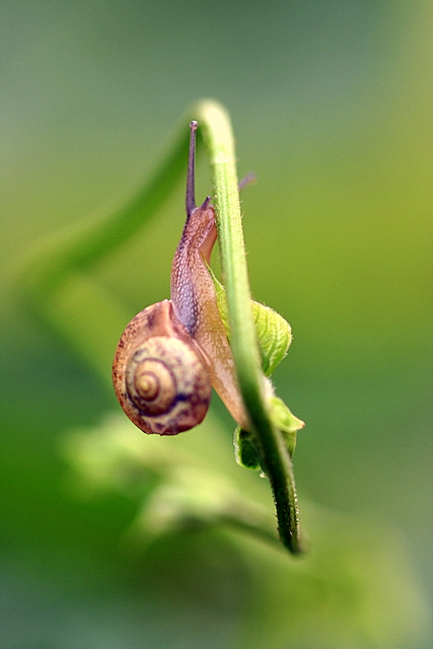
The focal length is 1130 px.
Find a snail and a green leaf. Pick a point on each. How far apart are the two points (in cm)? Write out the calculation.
Snail: at (179, 338), depth ~ 12.7 cm
Green leaf: at (264, 329), depth ~ 12.0 cm
Gap across the image ~ 0.9 cm
Depth gap = 12.7 - 12.0 = 0.7 cm
Total distance = sqrt(gap across the image**2 + depth gap**2) = sqrt(0.9**2 + 0.7**2) = 1.1 cm
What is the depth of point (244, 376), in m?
0.106
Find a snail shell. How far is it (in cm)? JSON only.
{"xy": [160, 373], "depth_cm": 12.2}
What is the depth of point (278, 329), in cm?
12.1
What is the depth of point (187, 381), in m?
0.122
